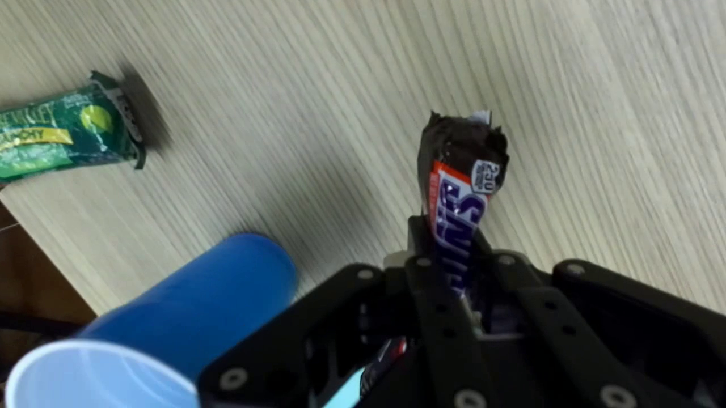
What's the straight distance from point column 442, row 161 over to point column 674, row 181?
[A] 1.3 inches
[B] 2.6 inches
[C] 5.4 inches
C
How far is point column 442, row 161 from me, looking through this camera?
[A] 0.6 inches
[B] 5.2 inches
[C] 2.6 inches
[D] 1.3 inches
B
Tell me how far into the scene point column 379, row 353 sits, measured from the camera.
[A] 7.5 inches
[B] 4.9 inches
B
Point column 547, row 119 — depth?
[A] 7.8 inches
[B] 15.7 inches
A
Not the pixel distance, the real one: how far is point column 647, row 150 from point column 379, row 353?
[A] 2.8 inches
[B] 4.2 inches
[C] 6.3 inches
[D] 9.6 inches
C
What's the depth of point column 674, row 181 in this frame?
[A] 12.3 inches
[B] 7.8 inches
B
Measure how far point column 664, row 128 and point column 486, row 315 are from each other.
[A] 3.0 inches
[B] 1.6 inches
[C] 5.3 inches
C
Point column 486, row 315 and point column 664, row 128: which is further from the camera?
[A] point column 486, row 315
[B] point column 664, row 128
B
